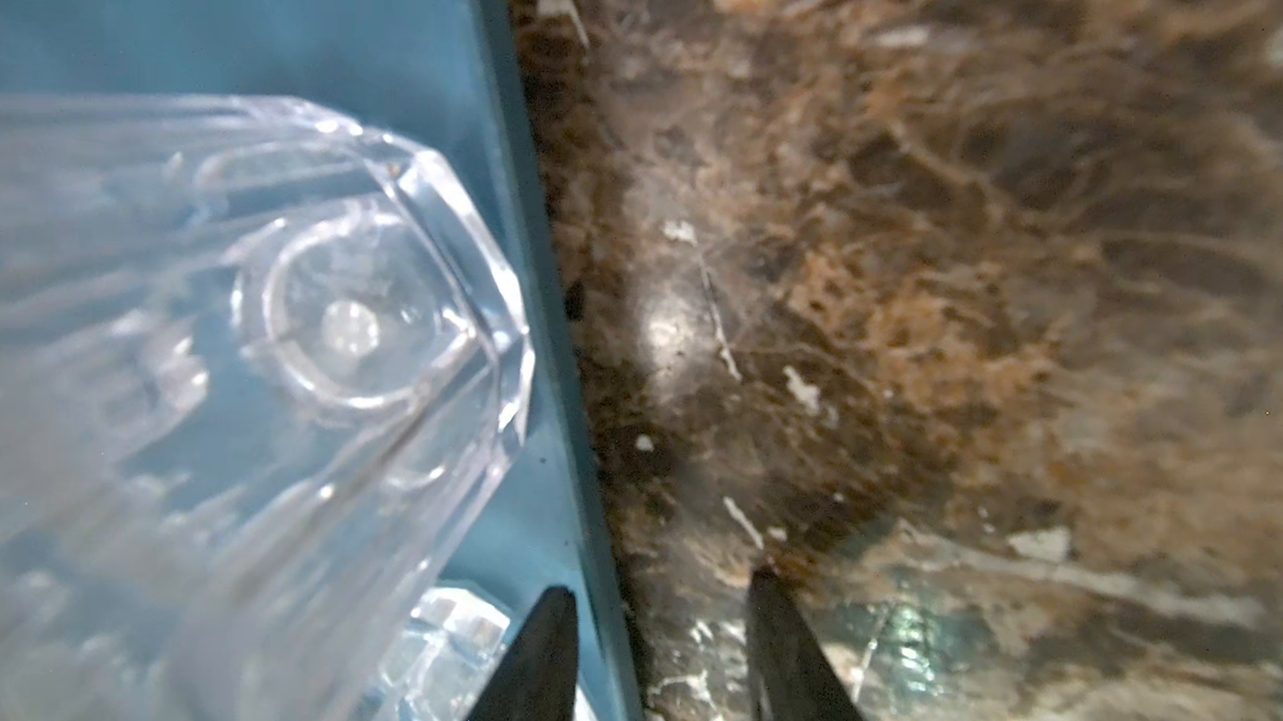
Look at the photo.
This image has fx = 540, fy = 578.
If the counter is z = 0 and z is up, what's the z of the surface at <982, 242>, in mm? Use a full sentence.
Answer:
The surface at <982, 242> is 0 mm above the counter.
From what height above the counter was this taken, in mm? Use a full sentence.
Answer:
The camera is 67 mm above the counter.
